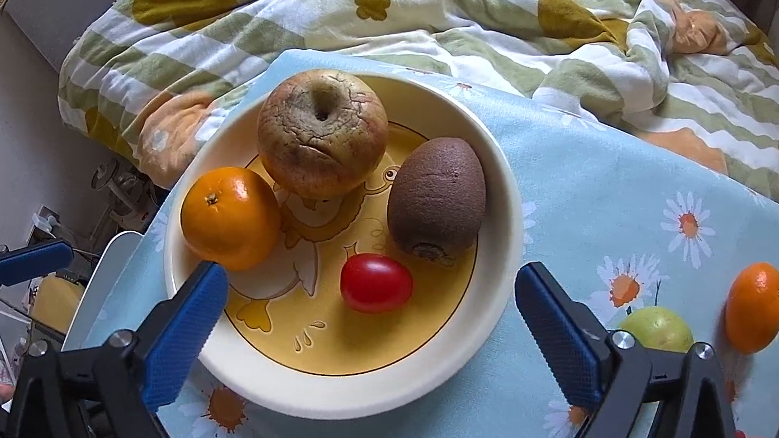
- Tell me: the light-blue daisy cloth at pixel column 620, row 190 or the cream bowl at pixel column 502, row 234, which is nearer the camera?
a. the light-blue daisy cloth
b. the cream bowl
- b
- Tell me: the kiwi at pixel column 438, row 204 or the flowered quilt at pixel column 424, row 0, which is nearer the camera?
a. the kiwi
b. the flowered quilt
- a
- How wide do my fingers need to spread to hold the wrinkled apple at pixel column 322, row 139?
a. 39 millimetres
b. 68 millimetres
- b
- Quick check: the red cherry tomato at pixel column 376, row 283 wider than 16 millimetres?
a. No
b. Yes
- b
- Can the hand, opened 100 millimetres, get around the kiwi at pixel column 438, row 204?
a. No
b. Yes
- b
